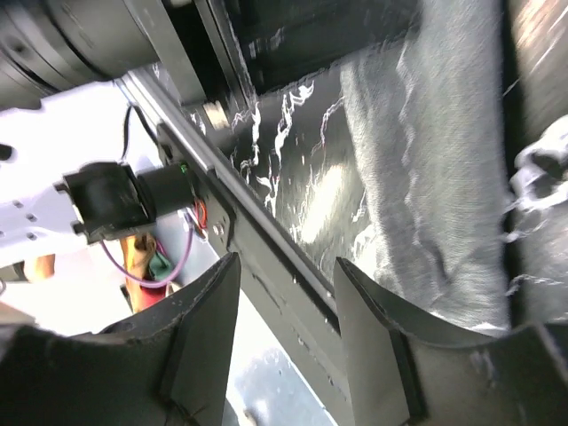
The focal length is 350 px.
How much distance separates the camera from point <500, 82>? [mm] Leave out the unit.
148
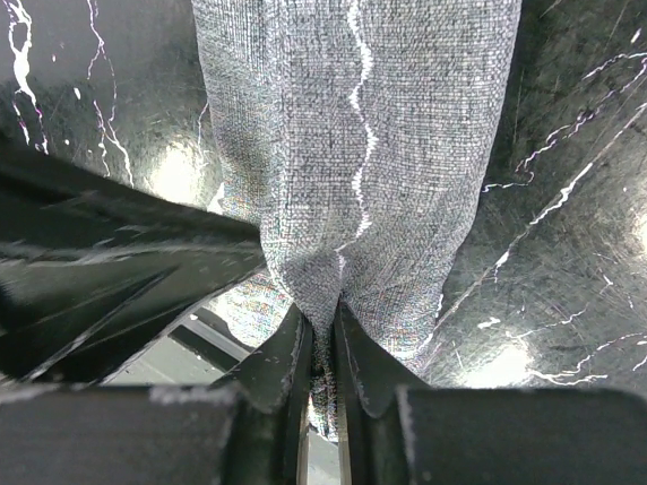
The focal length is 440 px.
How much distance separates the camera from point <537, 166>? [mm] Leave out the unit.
129
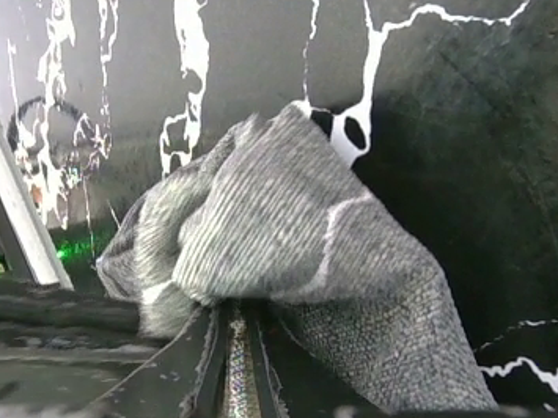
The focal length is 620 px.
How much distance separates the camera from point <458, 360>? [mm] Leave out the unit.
107
